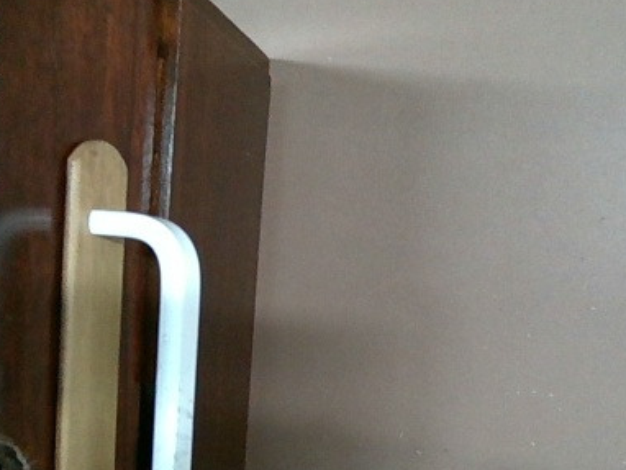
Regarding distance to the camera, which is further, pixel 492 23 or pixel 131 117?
pixel 492 23

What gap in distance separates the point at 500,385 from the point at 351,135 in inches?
5.78

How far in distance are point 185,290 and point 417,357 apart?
0.17 metres

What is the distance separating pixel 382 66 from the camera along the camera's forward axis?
1.079ft

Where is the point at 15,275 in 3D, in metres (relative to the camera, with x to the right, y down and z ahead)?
(-0.075, 0.010, 0.160)

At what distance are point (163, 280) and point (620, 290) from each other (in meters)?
0.22

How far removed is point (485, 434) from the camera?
30.6 centimetres

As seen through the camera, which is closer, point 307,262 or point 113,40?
point 113,40

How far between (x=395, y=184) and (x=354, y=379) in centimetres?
10.2

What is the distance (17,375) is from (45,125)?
0.07 metres

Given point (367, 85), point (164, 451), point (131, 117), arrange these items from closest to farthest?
point (164, 451), point (131, 117), point (367, 85)

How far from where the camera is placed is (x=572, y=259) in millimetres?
300

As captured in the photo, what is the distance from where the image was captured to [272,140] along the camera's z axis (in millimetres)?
343

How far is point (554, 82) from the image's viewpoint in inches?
12.06

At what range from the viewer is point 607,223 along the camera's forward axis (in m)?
0.30

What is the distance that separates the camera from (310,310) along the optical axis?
333 millimetres

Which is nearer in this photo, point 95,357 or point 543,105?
point 95,357

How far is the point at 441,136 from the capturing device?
0.32 metres

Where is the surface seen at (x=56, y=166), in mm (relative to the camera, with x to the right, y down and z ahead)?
(-69, -18, 175)

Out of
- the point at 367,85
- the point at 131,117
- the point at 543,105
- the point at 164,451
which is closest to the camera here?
the point at 164,451

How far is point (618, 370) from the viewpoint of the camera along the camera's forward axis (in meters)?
0.29

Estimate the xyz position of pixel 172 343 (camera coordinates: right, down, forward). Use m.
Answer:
(-0.040, 0.031, 0.182)

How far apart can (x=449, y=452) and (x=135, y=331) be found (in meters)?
0.18
